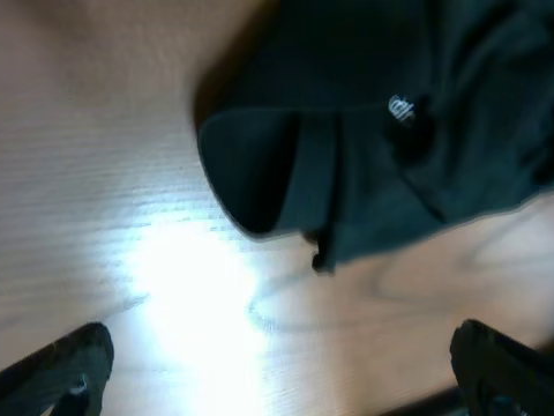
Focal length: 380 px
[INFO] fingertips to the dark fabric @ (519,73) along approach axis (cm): 20.0
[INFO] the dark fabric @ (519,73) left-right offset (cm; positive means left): -16.3
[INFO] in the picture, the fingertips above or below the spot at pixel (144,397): above
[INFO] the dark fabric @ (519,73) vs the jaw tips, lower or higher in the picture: higher
